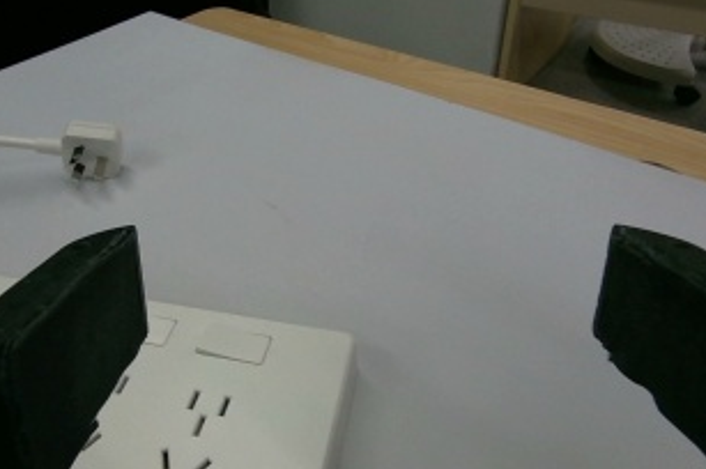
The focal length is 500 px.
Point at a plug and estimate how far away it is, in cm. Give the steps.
Location: (90, 139)
Edge pixels: (63, 150), (120, 150)
Size in pixels = 120 − 63 = 57 px
Real size ≈ 3.6 cm
Depth = focal length × real size ÷ size in pixels = 500 × 3.6 ÷ 57 = 31.6 cm
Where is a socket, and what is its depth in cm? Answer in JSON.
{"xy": [224, 414], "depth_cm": 18.5}
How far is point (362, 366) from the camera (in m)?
0.222
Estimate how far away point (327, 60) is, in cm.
49.9
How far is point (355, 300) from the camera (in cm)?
25.1
